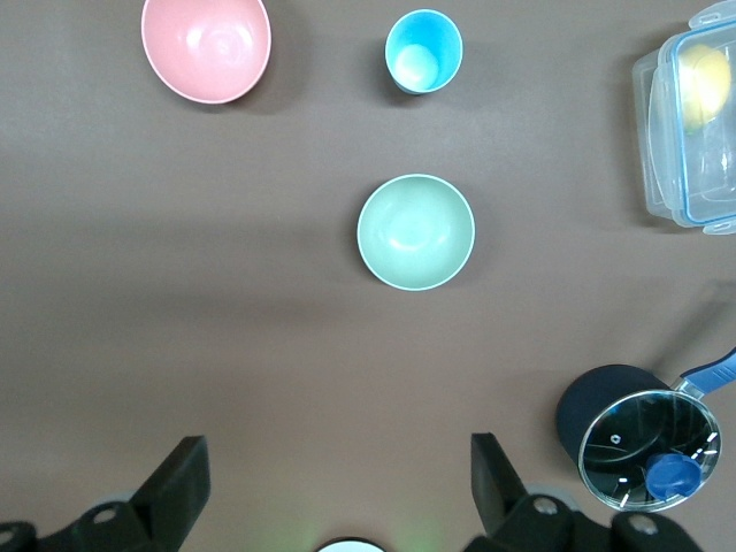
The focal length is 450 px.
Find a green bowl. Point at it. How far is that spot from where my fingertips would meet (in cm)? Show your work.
Where the fingertips would meet: at (341, 439), depth ≈ 16.4 cm
Green bowl: at (415, 223), depth ≈ 55.3 cm
Forward = object depth - fingertip depth = 55.3 - 16.4 = 38.9 cm
Right of the fingertips ≈ 6.6 cm
Down from the fingertips ≈ -12.7 cm
Distance = √(forward² + right² + down²) = √(38.9² + 6.6² + (-12.7)²) = 41.4 cm
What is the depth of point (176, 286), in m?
0.58
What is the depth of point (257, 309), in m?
0.59
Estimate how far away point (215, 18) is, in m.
0.50
